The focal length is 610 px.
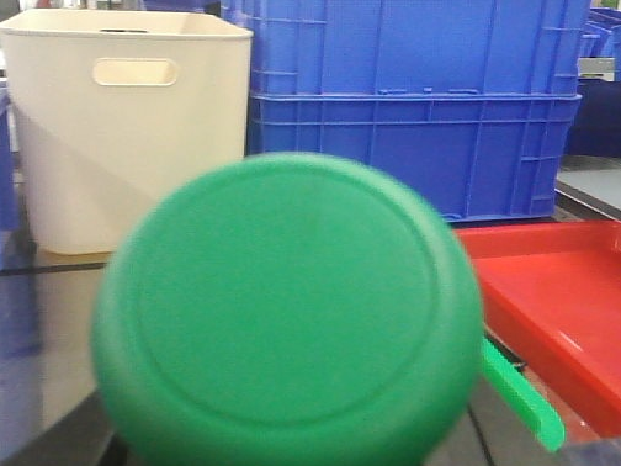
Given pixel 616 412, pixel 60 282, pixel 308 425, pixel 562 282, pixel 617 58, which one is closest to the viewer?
pixel 308 425

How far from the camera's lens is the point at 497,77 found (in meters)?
0.729

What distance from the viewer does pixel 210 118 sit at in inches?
24.47

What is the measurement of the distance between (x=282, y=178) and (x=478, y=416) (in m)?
0.044

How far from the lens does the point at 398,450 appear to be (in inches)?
2.52

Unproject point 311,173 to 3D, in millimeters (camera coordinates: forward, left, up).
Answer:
(79, 0, 8)

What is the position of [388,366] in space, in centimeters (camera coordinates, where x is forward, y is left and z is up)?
(6.6, -0.8, -1.4)

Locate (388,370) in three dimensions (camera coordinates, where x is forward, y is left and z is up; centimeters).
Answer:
(6.6, -0.8, -1.5)

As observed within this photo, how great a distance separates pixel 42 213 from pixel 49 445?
591mm

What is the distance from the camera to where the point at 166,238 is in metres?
0.074

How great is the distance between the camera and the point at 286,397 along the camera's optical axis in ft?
0.213

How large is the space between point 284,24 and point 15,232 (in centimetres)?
37.8

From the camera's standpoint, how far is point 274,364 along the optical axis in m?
0.067

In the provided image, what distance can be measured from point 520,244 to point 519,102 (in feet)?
0.583

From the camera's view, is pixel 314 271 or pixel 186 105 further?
pixel 186 105

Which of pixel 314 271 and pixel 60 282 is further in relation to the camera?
pixel 60 282

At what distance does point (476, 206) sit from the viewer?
78.9cm

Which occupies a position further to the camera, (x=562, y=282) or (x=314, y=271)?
(x=562, y=282)

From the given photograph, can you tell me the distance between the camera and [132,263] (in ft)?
0.238

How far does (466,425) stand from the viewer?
0.086 metres

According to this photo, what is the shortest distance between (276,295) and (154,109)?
56.4cm

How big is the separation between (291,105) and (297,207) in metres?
0.610

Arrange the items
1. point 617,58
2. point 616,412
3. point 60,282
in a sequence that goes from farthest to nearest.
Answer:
point 617,58 > point 60,282 > point 616,412
